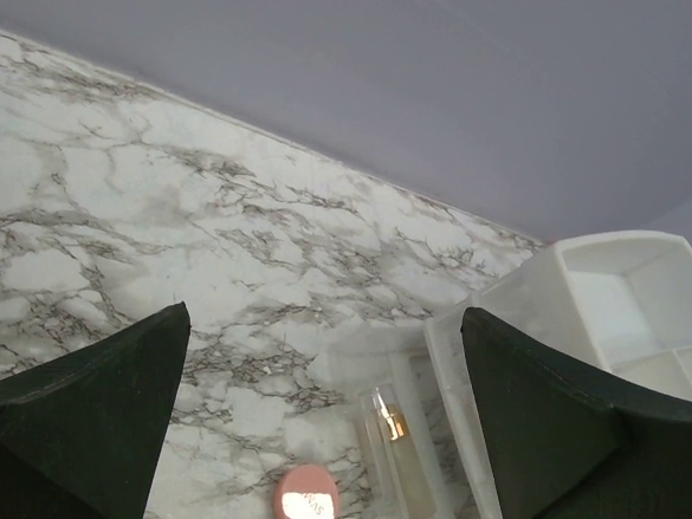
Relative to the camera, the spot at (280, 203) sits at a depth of twenty-two inches.
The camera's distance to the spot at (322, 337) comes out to nineteen inches.
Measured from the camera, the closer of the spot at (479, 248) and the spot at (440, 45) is the spot at (440, 45).
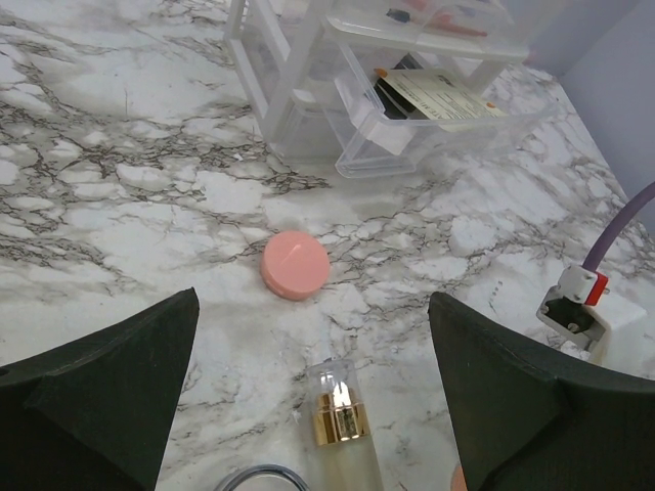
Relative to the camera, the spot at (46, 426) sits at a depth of three inches.
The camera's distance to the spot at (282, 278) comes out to twelve inches.
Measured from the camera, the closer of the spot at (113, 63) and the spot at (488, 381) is the spot at (488, 381).
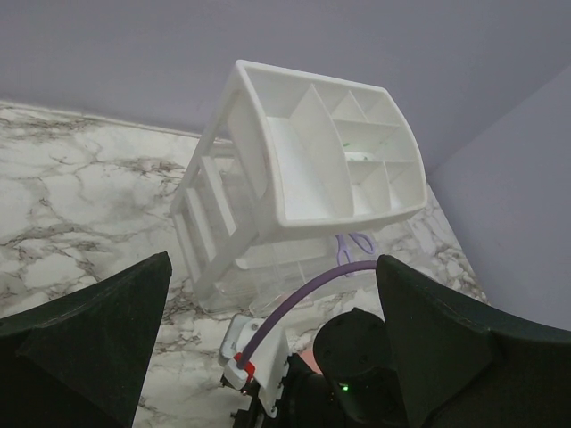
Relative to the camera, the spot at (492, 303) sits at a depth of thirty-two inches.
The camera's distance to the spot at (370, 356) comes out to nine inches.
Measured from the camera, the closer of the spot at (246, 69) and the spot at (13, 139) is the spot at (246, 69).
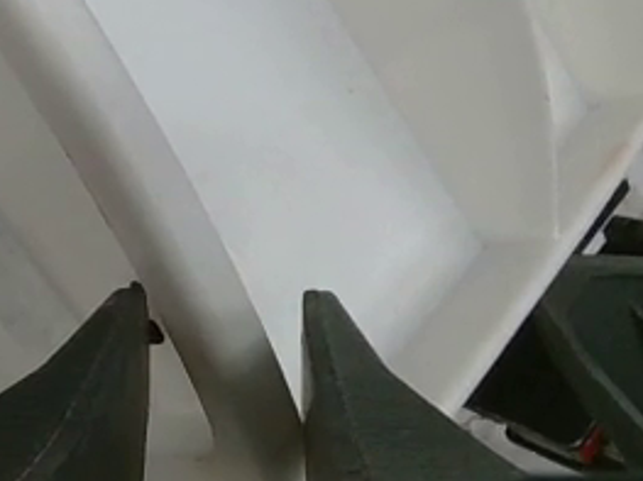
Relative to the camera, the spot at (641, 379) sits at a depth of ten inches.
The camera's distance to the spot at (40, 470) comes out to three inches.
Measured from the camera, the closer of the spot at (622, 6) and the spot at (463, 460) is the spot at (463, 460).
